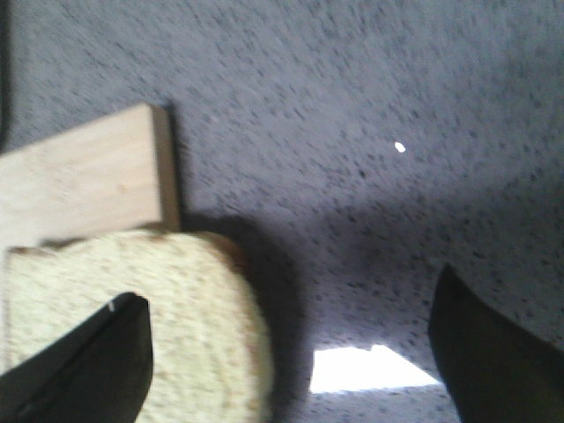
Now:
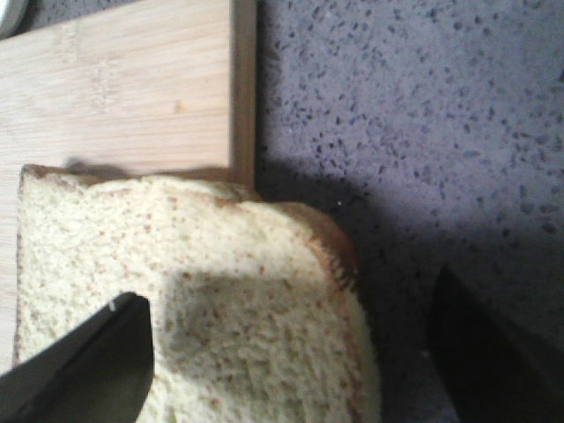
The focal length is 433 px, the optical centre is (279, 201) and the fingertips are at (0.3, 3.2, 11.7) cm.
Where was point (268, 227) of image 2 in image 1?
[185, 247]
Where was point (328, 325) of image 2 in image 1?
[227, 297]
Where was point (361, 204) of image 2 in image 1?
[250, 229]
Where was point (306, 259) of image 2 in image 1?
[210, 260]
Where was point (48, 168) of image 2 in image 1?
[27, 247]
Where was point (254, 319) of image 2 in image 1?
[182, 308]
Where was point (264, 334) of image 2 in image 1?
[190, 316]
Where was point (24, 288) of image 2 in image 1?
[12, 340]
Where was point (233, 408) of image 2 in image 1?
[175, 373]
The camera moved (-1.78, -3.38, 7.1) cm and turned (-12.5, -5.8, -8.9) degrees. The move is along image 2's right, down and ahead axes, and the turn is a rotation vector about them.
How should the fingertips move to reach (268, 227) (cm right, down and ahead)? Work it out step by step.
Same point in image 1: (185, 247)
Lens distortion: small
With the camera's turn undone = (185, 247) rotated by (12.5, 5.8, 8.9) degrees = (231, 141)
Disparity in y = 141 - 227 = -86 px
Pixels from centre = 141 - 201 = -60 px
Depth = (focal length * move down - pixels from centre * move ahead) / disparity = (433 * (-3.38) - (-60) * 7.1) / (-86) = (-1463.54 - (-426)) / (-86) = -1037.54 / (-86) = 12.1 cm
Right of the camera = (x - centre x) * depth / focal length = (268 - 279) * 12.1 / 433 = -0.3 cm
Down from the camera = (y - centre y) * depth / focal length = (227 - 201) * 12.1 / 433 = 0.7 cm
From the fingertips = (right, down, depth) - fingertips = (-0.3, 0.7, 12.1) - (0.3, 3.2, 11.7) = (-0.6, -2.5, 0.4) cm
Between the fingers? no
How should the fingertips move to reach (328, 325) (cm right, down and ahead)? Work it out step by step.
Same point in image 1: (227, 297)
Lens distortion: small
With the camera's turn undone = (227, 297) rotated by (12.5, 5.8, 8.9) degrees = (265, 195)
Disparity in y = 195 - 325 = -130 px
Pixels from centre = 195 - 201 = -6 px
Depth = (focal length * move down - pixels from centre * move ahead) / disparity = (433 * (-3.38) - (-6) * 7.1) / (-130) = (-1463.54 - (-42.6)) / (-130) = -1420.94 / (-130) = 10.9 cm
Right of the camera = (x - centre x) * depth / focal length = (328 - 279) * 10.9 / 433 = 1.2 cm
Down from the camera = (y - centre y) * depth / focal length = (325 - 201) * 10.9 / 433 = 3.1 cm
From the fingertips = (right, down, depth) - fingertips = (1.2, 3.1, 10.9) - (0.3, 3.2, 11.7) = (0.9, -0.1, -0.8) cm
Between the fingers? yes
